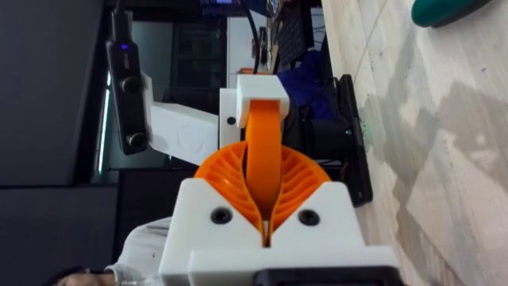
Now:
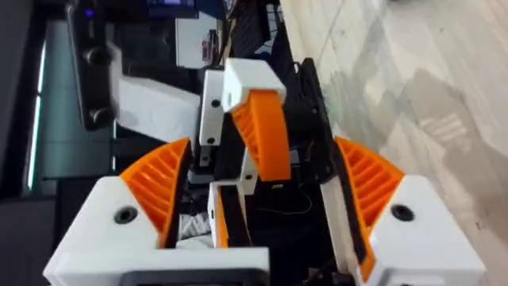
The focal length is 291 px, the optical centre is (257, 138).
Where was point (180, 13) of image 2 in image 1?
[231, 13]
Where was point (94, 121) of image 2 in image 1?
[130, 145]
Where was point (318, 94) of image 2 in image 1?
[354, 115]
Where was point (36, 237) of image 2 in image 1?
[100, 220]
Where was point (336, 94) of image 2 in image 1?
[372, 117]
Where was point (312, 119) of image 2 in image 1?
[345, 140]
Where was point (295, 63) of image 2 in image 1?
[334, 79]
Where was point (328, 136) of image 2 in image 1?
[362, 159]
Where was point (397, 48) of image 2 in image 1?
[434, 80]
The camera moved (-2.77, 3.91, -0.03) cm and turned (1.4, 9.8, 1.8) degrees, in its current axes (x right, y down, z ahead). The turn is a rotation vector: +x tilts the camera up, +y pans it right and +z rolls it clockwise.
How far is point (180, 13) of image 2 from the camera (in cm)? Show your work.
Same point in image 1: (231, 13)
Lens distortion: small
Corrected for the turn = (231, 13) rotated by (-1.4, -9.8, -1.8) degrees = (176, 19)
Shift in y = 19 - 13 = 6 px, too small to triangulate
Depth by eye ≈ 204.5 cm
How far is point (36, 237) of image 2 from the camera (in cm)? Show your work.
Same point in image 1: (100, 220)
Lens distortion: small
Corrected for the turn = (100, 220) rotated by (-1.4, -9.8, -1.8) degrees = (30, 244)
Shift in y = 244 - 237 = 7 px, too small to triangulate
Depth by eye ≈ 161.1 cm
